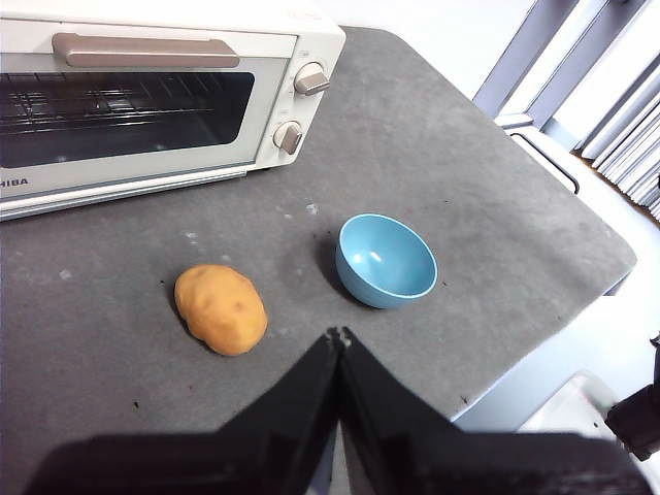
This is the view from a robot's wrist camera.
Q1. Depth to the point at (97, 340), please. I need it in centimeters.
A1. 38.8cm

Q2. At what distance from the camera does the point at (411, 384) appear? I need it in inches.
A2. 19.0in

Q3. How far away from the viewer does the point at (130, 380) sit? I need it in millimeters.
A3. 377mm

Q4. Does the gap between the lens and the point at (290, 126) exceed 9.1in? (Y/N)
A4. Y

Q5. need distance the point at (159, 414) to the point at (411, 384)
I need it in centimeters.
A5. 24.4cm

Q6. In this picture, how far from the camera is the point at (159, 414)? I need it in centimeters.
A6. 36.9cm

